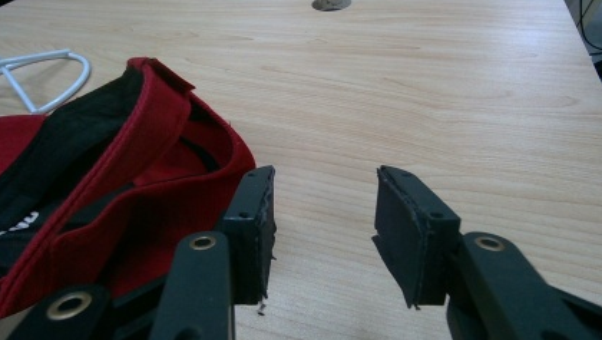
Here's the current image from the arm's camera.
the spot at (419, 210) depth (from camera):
7.7 centimetres
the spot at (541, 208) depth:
17.4 centimetres
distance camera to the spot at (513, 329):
4.7 centimetres
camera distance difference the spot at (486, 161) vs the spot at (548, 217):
3.0 centimetres
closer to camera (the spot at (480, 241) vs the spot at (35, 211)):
The spot at (480, 241)
